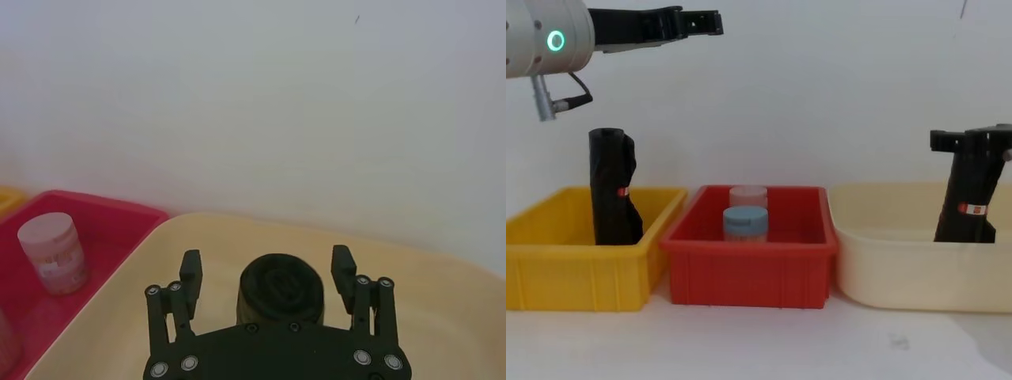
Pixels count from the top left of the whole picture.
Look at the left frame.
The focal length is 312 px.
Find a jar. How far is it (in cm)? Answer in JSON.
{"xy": [52, 253], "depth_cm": 31.0}
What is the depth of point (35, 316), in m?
0.318
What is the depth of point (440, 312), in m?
0.319
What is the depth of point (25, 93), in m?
0.344
